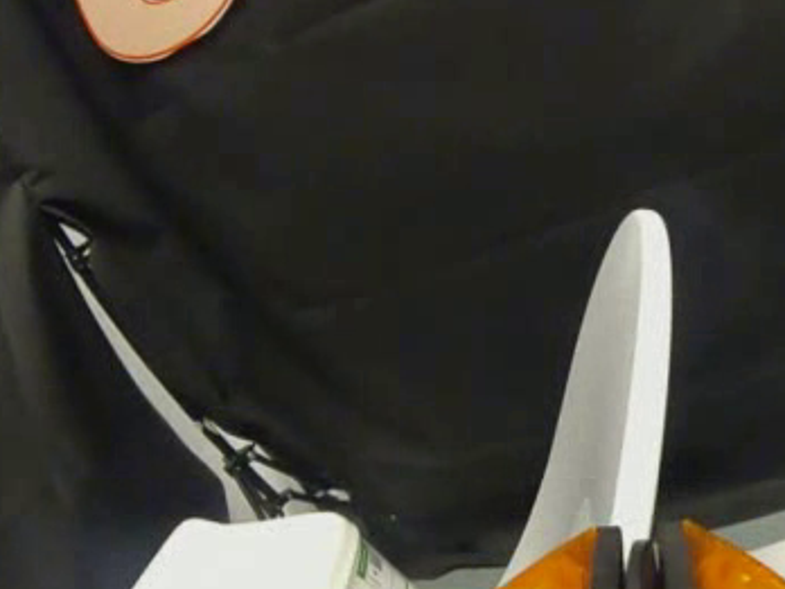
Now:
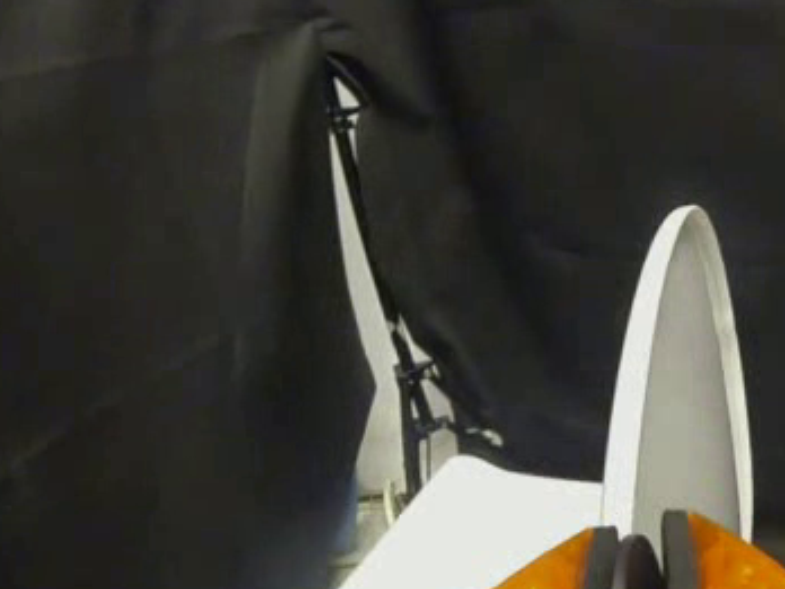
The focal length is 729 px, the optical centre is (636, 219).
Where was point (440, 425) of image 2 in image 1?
[288, 497]
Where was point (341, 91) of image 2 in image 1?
[68, 232]
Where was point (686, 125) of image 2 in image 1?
[350, 156]
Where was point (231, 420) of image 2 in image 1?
[99, 546]
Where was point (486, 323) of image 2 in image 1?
[290, 396]
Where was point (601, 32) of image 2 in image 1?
[242, 96]
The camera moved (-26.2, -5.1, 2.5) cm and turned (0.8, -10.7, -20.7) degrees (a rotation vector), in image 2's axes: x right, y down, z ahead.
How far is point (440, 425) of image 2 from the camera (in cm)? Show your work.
In image 1: (288, 497)
Lens distortion: too large to triangulate
Depth ≈ 160.0 cm
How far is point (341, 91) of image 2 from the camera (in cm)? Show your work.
In image 1: (68, 232)
Lens distortion: too large to triangulate
Depth ≈ 122.9 cm
